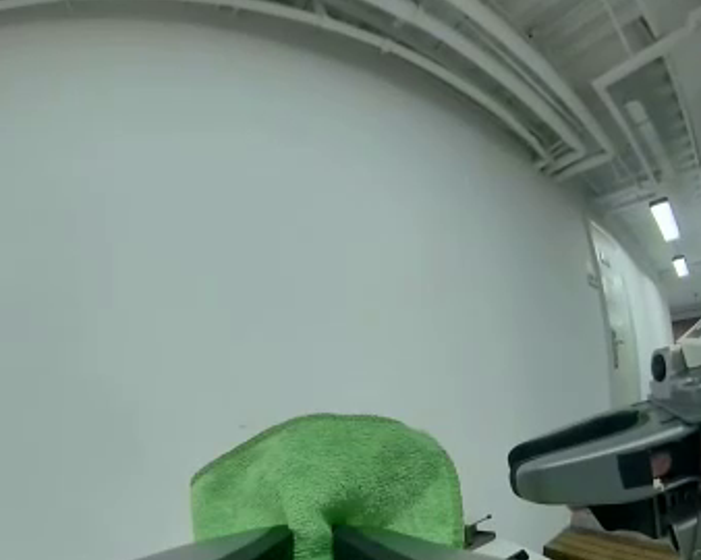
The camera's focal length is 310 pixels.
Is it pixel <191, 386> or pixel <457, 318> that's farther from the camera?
pixel <457, 318>
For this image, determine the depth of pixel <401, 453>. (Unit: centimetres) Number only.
10.9
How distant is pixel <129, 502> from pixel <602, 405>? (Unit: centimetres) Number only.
277.0
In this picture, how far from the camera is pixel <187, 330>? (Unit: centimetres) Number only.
68.5
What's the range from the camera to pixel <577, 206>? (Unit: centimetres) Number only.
246.5
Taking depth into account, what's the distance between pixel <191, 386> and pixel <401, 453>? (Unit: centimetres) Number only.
68.5
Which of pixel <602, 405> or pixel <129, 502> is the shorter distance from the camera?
pixel <129, 502>
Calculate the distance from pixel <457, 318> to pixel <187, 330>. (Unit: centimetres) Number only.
94.7
